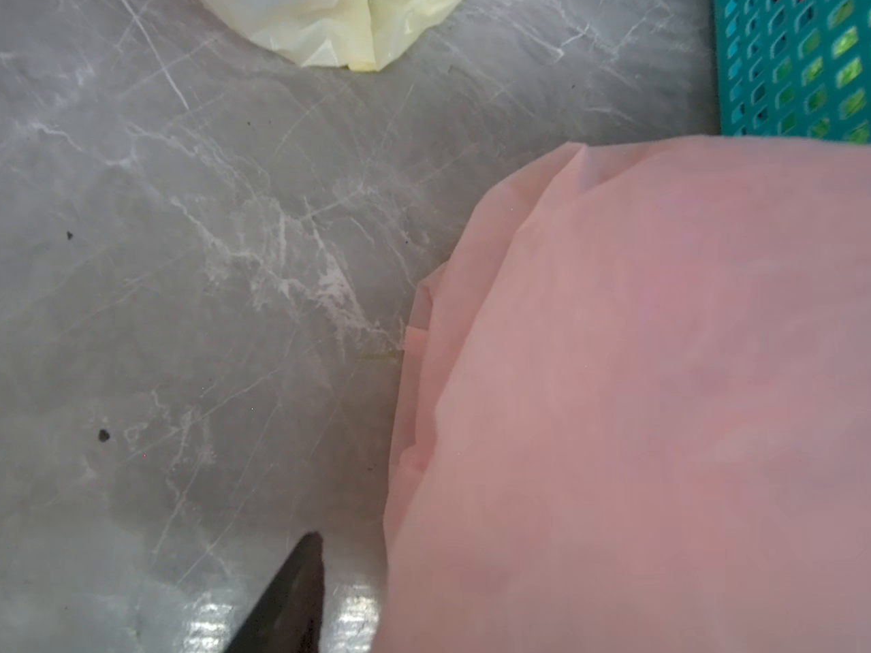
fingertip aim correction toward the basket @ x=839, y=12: right: 151 millimetres and up: 100 millimetres
